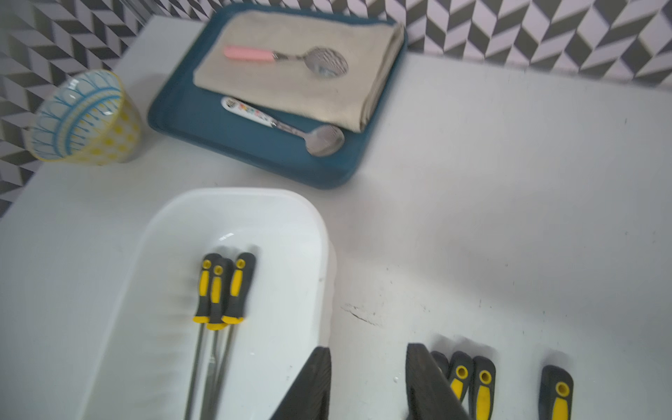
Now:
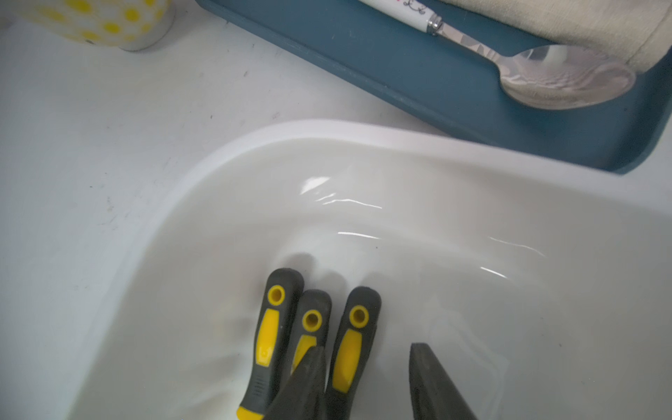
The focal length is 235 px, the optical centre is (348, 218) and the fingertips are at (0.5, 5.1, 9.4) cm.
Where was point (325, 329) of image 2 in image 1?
[227, 273]
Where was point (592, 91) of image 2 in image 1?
[335, 146]
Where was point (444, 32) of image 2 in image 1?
[279, 126]
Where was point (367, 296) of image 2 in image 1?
[246, 256]
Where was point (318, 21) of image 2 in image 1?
[221, 129]
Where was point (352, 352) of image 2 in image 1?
[238, 279]
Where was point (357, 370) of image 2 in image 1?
[242, 286]
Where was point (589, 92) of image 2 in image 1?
[334, 146]
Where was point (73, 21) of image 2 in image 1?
[91, 158]
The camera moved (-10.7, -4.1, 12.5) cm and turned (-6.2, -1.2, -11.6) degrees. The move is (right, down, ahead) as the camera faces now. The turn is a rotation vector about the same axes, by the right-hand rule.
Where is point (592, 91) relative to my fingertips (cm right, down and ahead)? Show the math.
In image 1: (335, 146)
Lens distortion: small
With the camera's turn undone = (335, 146) rotated by (6.2, 1.2, 11.6) degrees = (357, 117)
Parallax in x = 357 − 592 = -235 px
Pixels from centre = 357 − 348 = 9 px
Depth = (focal length × move right − pixels from centre × move ahead) ÷ parallax = (235 × (-10.7) − 9 × 12.5) ÷ (-235) = (-2514.5 − 112.5) ÷ (-235) = -2627 ÷ (-235) = 11.2 cm
Right of the camera ≈ 11.6 cm
Down from the camera ≈ -5.7 cm
Offset = (right, down, depth) − fingertips = (11.6, -5.7, 11.2) − (0.5, 5.1, 9.4) = (11.1, -10.8, 1.8) cm
Between the fingers? no
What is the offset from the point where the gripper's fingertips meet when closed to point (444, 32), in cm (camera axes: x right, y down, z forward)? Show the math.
In image 1: (279, 126)
Lens distortion: small
With the camera's turn undone = (279, 126) rotated by (6.2, 1.2, 11.6) degrees = (304, 84)
Parallax in x = 304 − 444 = -140 px
Pixels from centre = 304 − 348 = -44 px
Depth = (focal length × move right − pixels from centre × move ahead) ÷ parallax = (235 × (-10.7) − (-44) × 12.5) ÷ (-140) = (-2514.5 − (-550)) ÷ (-140) = -1964.5 ÷ (-140) = 14.0 cm
Right of the camera ≈ 5.7 cm
Down from the camera ≈ -10.3 cm
Offset = (right, down, depth) − fingertips = (5.7, -10.3, 14.0) − (0.5, 5.1, 9.4) = (5.2, -15.4, 4.6) cm
Between the fingers? no
